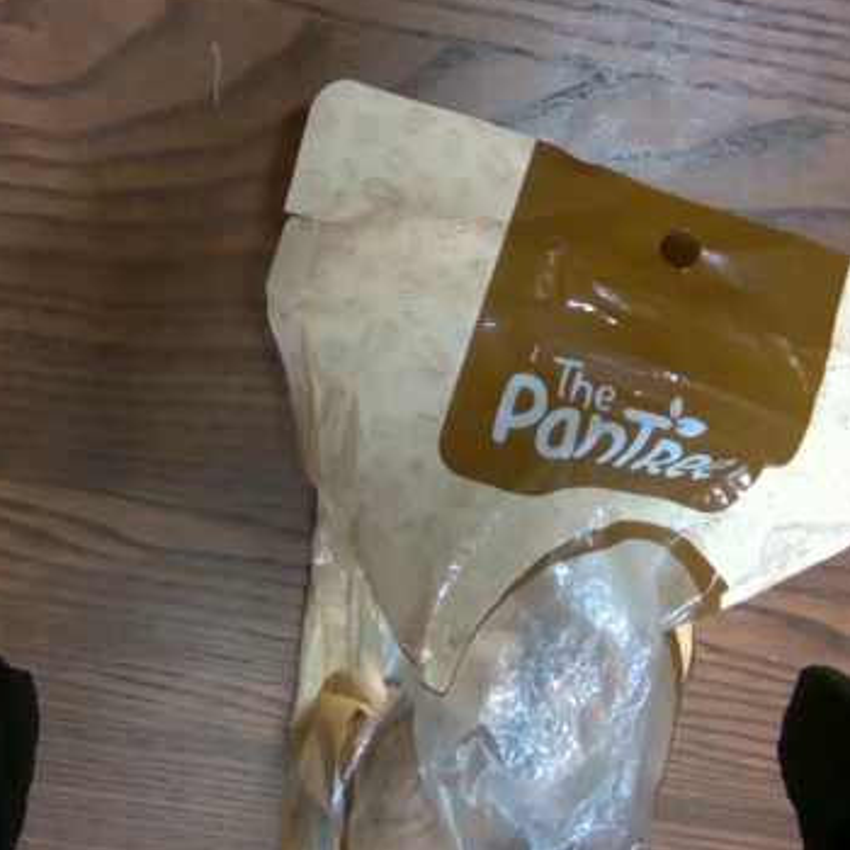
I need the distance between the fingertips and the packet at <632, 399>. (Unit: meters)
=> 0.078 m
